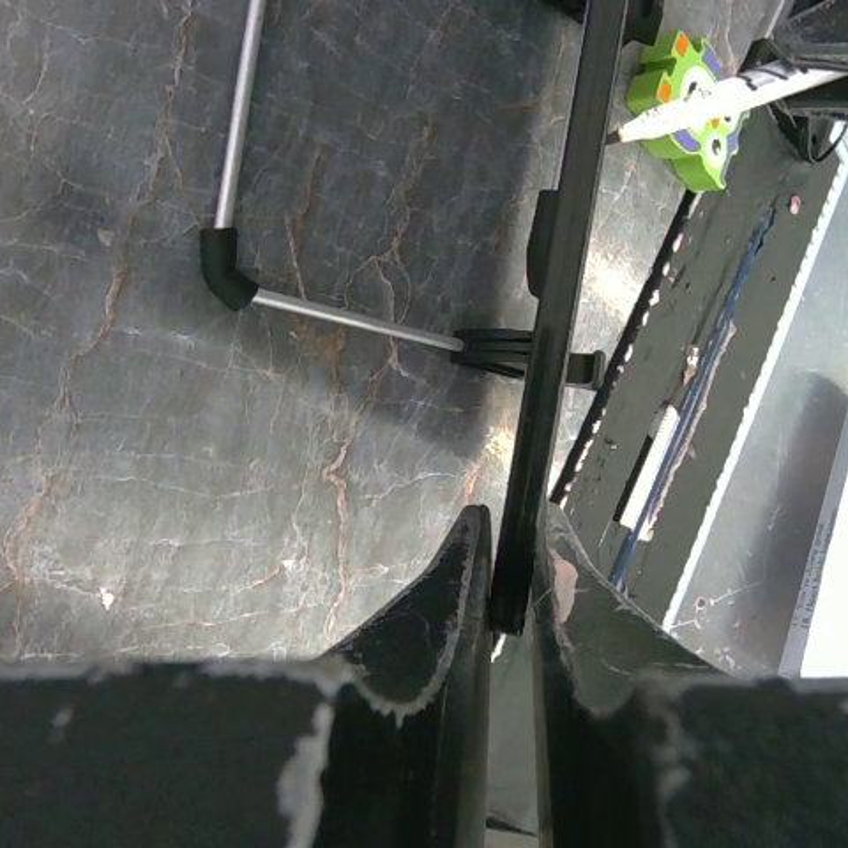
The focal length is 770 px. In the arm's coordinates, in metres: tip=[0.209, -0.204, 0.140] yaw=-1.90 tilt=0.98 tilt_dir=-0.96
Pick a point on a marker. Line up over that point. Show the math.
Marker: pixel (776, 80)
Spot straight below the gripper: (241, 438)
Offset right in the picture ~ 0.111 m
Offset up in the picture ~ 0.106 m
Picture right, in the arm's axes = (cos(yaw), sin(yaw)) = (cos(-1.90), sin(-1.90)) = (-0.323, -0.946)
Picture up, in the arm's axes = (-sin(yaw), cos(yaw)) = (0.946, -0.323)
Move = offset right * picture right + offset up * picture up = 0.111 * (-0.323, -0.946) + 0.106 * (0.946, -0.323) = (0.064, -0.139) m
Goal = tip + move = (0.209, -0.204) + (0.064, -0.139) = (0.273, -0.343) m
Distance to move = sqrt(0.064**2 + (-0.139)**2) = 0.153 m
Already lined up (within 0.02 m)? 0.153 >= 0.02, so no
